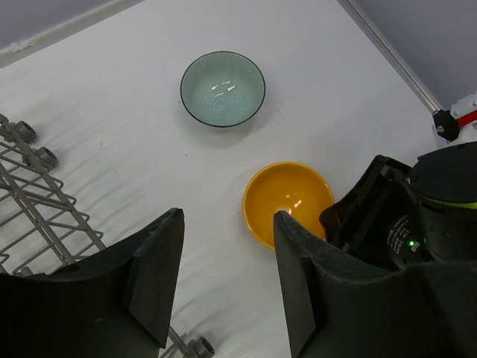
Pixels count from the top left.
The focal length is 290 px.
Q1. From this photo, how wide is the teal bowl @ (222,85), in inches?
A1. Approximately 4.4 inches.

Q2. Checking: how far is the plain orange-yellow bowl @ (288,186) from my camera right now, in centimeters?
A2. 38.3 centimeters from the camera.

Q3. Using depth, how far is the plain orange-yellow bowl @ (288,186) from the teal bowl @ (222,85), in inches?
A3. Estimated: 6.9 inches.

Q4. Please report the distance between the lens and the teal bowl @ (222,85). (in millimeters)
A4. 419 millimeters from the camera.

